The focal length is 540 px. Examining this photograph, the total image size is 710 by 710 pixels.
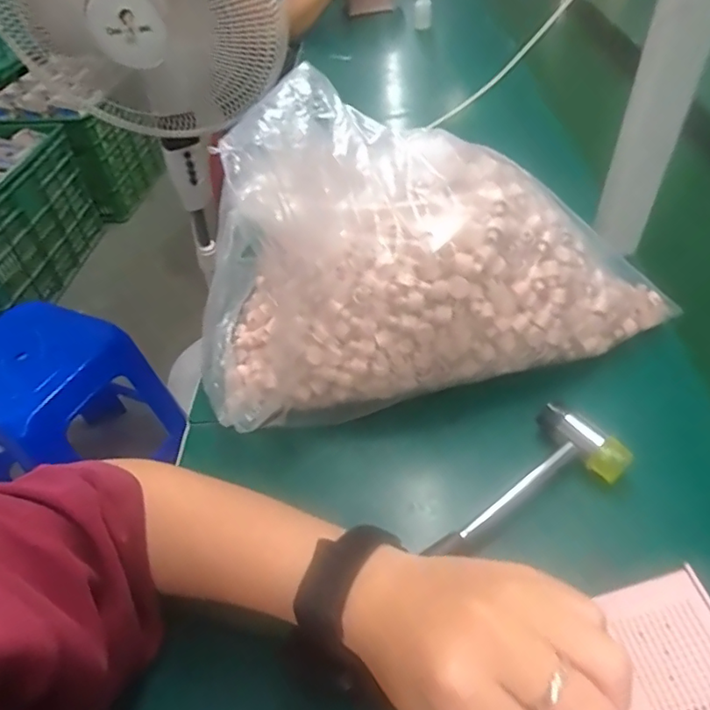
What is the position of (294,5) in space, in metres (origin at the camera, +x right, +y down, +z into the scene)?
(-0.131, -0.749, 1.166)

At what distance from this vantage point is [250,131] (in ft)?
1.13

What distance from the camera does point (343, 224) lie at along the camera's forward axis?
0.42m

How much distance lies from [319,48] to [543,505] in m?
1.16

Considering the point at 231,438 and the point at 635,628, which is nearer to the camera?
the point at 635,628

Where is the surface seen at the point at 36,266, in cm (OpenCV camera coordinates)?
(-98.8, -27.6, 168.6)

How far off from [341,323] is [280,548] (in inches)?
7.07

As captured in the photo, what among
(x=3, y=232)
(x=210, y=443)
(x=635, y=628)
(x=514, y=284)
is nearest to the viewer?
(x=635, y=628)

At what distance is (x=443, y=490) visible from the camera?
48.2 cm

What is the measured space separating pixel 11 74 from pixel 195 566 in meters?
2.50

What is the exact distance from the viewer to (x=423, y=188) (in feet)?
1.35

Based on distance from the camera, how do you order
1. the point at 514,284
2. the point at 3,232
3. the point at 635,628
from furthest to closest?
the point at 3,232 → the point at 514,284 → the point at 635,628

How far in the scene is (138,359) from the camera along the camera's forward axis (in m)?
1.06

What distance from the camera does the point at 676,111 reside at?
1.556ft

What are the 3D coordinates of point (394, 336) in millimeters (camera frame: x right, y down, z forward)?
(31, -15, 422)

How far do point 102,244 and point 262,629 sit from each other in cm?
208.3

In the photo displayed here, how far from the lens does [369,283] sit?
41.3 cm

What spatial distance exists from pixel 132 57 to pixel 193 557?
27.90 inches

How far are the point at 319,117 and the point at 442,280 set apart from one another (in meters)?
0.14

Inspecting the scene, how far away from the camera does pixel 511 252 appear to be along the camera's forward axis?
1.377ft

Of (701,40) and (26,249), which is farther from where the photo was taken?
(26,249)

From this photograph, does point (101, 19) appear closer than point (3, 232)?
Yes

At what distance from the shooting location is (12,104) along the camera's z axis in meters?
1.95
